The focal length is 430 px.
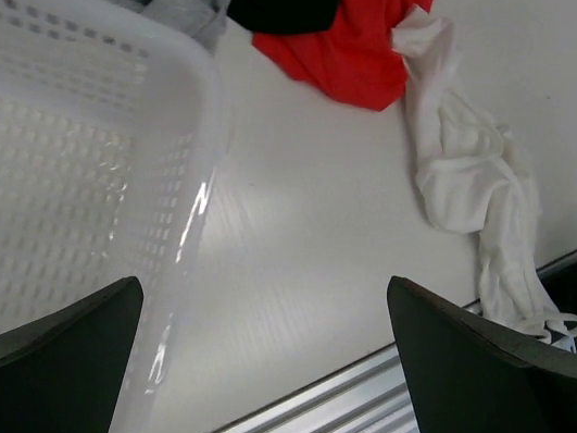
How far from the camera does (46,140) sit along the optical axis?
1.009ft

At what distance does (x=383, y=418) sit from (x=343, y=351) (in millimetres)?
82

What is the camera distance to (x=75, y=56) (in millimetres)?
263

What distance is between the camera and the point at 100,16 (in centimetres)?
23.2

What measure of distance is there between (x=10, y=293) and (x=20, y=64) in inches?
6.26

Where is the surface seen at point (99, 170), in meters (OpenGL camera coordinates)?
(-0.145, 0.035, -0.321)

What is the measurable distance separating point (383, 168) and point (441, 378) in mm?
333

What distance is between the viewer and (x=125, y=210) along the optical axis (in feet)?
1.050

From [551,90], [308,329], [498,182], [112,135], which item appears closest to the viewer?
[112,135]

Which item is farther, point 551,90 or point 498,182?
point 551,90

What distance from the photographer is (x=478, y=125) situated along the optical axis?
18.21 inches

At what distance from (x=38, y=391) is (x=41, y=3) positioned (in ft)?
0.734

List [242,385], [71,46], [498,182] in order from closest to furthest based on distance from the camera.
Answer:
1. [71,46]
2. [242,385]
3. [498,182]

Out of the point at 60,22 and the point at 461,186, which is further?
the point at 461,186

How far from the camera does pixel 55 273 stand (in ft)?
1.007

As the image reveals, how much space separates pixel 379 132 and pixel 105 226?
0.265 meters

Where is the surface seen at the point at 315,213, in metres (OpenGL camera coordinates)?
(0.025, 0.002, -0.394)

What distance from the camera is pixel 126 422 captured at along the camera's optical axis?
233mm

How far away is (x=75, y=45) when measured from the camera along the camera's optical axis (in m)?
0.253

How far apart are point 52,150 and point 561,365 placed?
0.332m

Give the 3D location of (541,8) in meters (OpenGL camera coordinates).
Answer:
(0.287, 0.235, -0.505)

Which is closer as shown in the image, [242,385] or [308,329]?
[242,385]

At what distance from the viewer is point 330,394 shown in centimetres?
39.5
